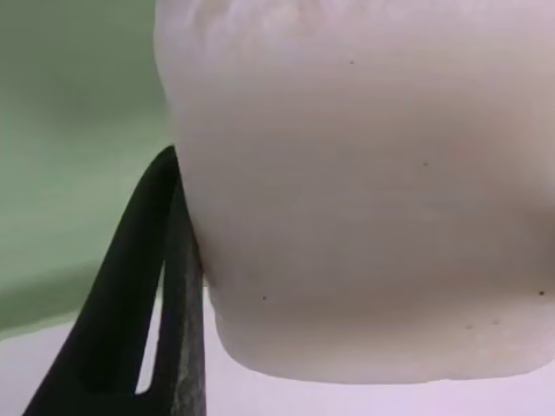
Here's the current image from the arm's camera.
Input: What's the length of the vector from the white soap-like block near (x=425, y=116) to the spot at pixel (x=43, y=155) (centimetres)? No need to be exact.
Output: 12
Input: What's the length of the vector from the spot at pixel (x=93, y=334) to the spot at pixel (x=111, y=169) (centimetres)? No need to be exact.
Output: 11
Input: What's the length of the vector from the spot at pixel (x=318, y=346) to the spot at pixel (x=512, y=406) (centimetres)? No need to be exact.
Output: 18
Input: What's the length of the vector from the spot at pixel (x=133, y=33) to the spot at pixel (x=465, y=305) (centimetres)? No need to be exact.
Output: 11
